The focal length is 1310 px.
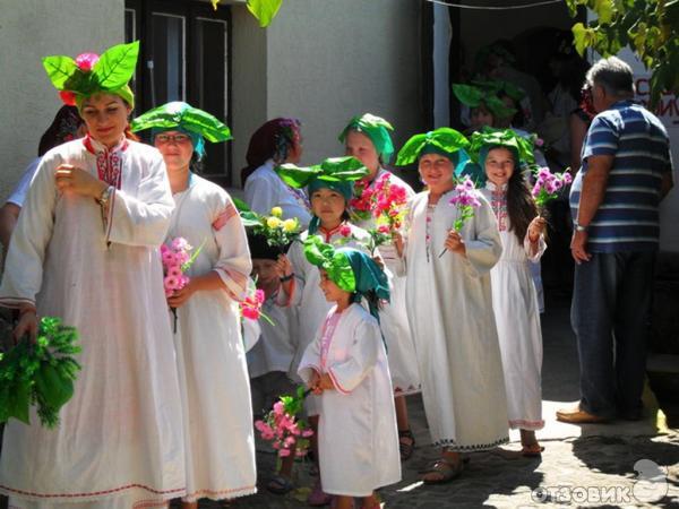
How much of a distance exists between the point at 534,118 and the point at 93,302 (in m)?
7.94

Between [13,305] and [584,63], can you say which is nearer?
[13,305]

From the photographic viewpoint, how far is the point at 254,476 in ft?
18.9

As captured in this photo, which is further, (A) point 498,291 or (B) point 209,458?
(A) point 498,291

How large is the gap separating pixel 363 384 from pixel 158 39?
12.0 feet

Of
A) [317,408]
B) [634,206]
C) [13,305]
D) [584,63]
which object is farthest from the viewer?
[584,63]

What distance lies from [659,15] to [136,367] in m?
2.74

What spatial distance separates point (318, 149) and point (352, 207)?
2542mm

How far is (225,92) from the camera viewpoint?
362 inches

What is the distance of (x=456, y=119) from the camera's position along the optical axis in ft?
35.4

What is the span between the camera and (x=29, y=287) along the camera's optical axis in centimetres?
501

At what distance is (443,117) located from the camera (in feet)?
34.7

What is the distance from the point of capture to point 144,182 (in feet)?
17.3

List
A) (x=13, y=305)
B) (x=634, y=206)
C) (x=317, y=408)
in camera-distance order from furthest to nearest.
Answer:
1. (x=634, y=206)
2. (x=317, y=408)
3. (x=13, y=305)

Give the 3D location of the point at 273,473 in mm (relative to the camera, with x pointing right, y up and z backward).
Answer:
(-347, -1146, -6832)

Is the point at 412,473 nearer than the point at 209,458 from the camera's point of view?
No

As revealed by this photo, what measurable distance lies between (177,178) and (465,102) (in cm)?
394

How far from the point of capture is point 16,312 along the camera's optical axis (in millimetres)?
5527

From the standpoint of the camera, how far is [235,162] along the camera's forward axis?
9.19 m

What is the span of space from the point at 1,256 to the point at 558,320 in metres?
5.62

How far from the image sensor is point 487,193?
24.2 feet

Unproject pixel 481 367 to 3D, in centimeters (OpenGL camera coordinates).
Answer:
(76, -60, -698)

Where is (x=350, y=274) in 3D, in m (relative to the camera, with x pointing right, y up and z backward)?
(0.05, -0.09, -5.88)
